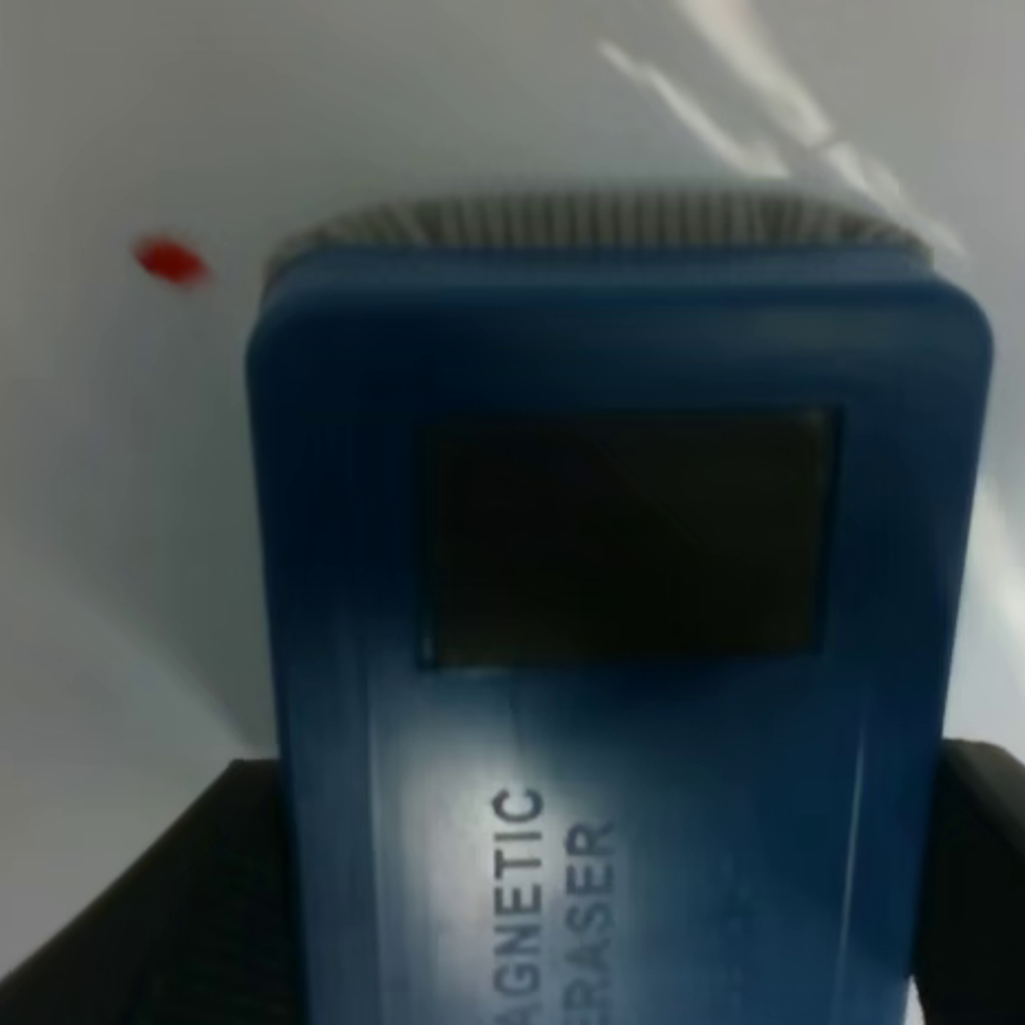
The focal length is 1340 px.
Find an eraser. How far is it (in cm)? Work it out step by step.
Pixel: (616, 643)
Opposite edges: (273, 651), (948, 651)
Span in pixels = 948 − 273 = 675 px
Actual span ≈ 5.2 cm
Distance = focal length × actual span / span in pixels = 1340 × 5.2 / 675 = 10.3 cm
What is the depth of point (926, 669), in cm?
10.6
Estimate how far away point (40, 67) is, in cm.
10.3
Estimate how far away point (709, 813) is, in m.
0.109
